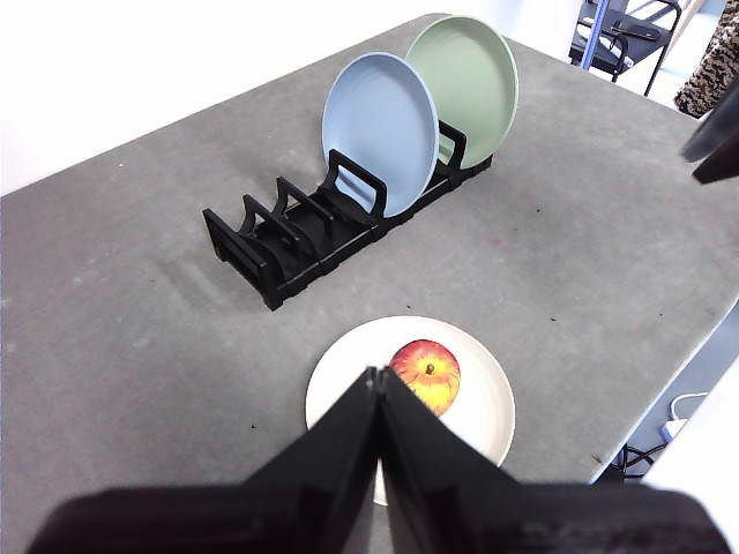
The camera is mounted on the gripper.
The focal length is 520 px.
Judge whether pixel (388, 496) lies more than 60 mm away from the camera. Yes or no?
yes
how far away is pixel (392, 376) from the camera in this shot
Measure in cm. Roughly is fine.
12
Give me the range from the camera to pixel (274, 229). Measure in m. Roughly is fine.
0.66
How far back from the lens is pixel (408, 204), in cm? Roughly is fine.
65
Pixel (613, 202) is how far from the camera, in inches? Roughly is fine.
29
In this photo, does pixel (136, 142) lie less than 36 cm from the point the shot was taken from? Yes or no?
no
